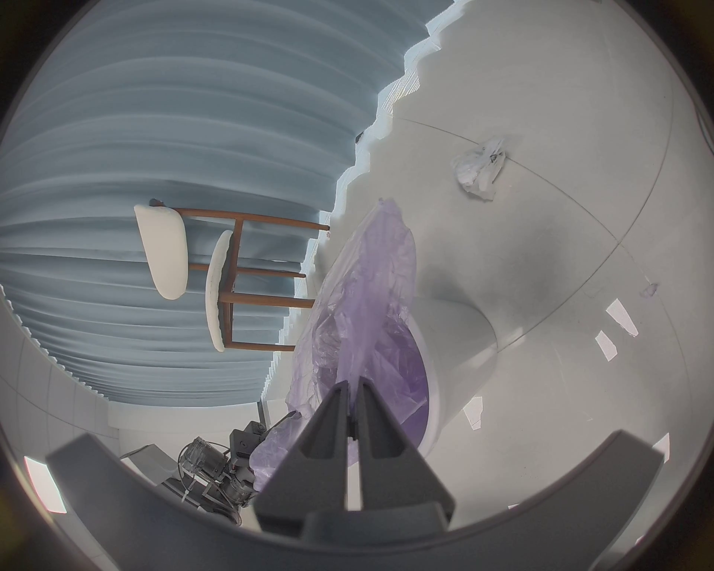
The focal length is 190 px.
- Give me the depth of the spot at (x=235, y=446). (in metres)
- 0.173 m
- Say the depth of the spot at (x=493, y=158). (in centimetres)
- 24.0 cm
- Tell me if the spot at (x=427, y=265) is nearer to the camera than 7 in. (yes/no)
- no
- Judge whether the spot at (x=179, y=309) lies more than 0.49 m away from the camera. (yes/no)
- yes
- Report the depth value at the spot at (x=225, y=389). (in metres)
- 1.909 m
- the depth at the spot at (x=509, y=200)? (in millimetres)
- 269 mm
